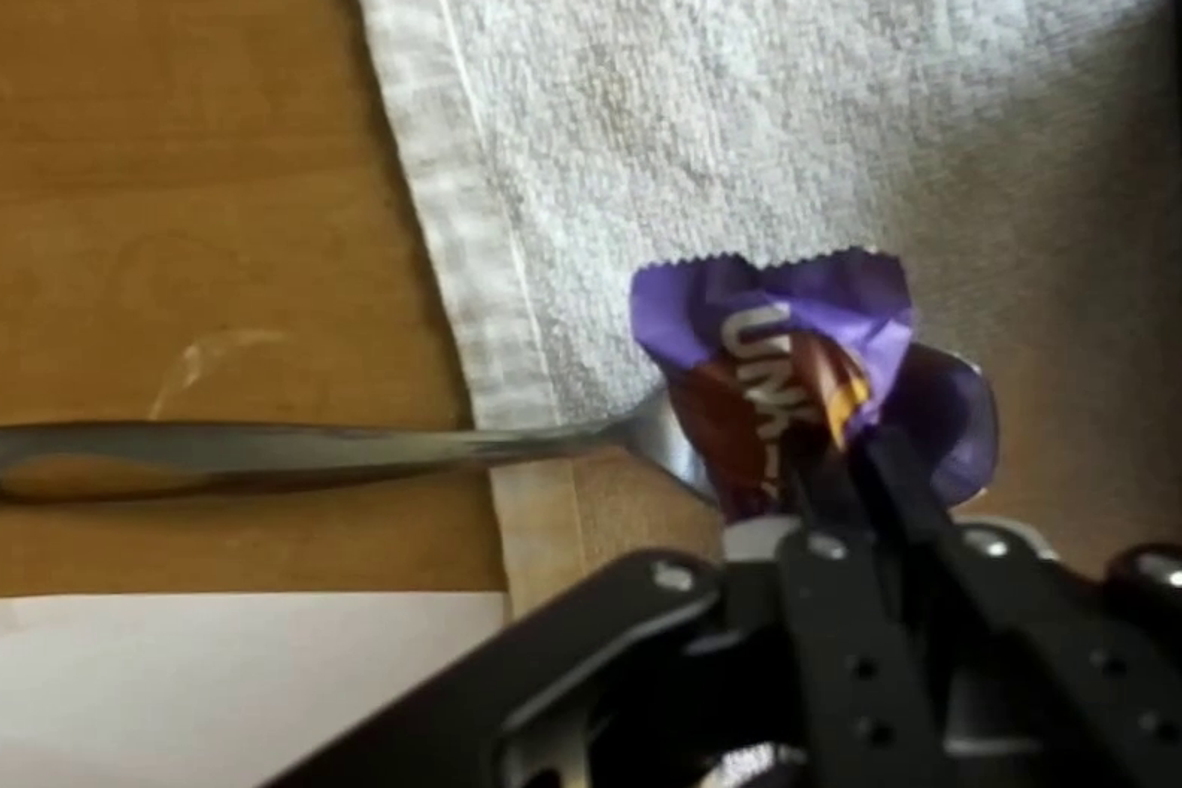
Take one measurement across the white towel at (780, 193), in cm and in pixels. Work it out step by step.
Real span: about 14.6 cm
Endpoints: (412, 193), (1181, 193)
Span in the image = 1181 - 412 = 769 px
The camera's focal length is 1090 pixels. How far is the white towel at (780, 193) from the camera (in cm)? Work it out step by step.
Depth = focal length * real span / span in the image = 1090 * 14.6 / 769 = 20.7 cm
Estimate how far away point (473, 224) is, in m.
0.21
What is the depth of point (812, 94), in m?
0.21
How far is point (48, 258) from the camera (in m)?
0.21
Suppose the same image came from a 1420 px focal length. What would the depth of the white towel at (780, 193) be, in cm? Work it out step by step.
Depth = focal length * real span / span in the image = 1420 * 14.6 / 769 = 27.0 cm
